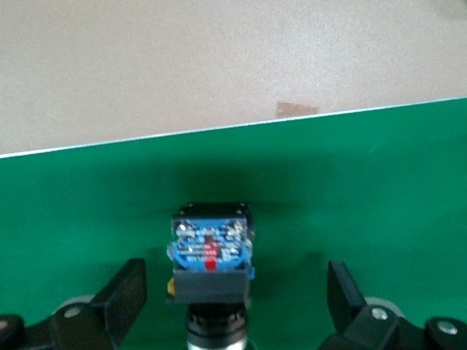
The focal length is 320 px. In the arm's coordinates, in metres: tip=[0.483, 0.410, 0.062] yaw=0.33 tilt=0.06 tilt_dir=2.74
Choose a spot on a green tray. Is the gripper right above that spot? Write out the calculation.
Green tray: at (402, 193)
Where the gripper would land: (239, 269)
Gap right in the image ≈ 0.081 m
Gap up in the image ≈ 0.040 m
Image right, in the arm's axes = (cos(yaw), sin(yaw)) = (cos(0.33), sin(0.33)) = (0.946, 0.324)
Image up, in the arm's axes = (-sin(yaw), cos(yaw)) = (-0.324, 0.946)
Move = gap right × image right + gap up × image up = 0.081 × (0.946, 0.324) + 0.040 × (-0.324, 0.946) = (0.064, 0.064) m
New position = tip + move = (0.483, 0.410) + (0.064, 0.064) = (0.547, 0.474) m
Length of the move = √(0.064² + 0.064²) = 0.091 m
Lined up (within 0.02 m)? 0.091 ≥ 0.02, so no
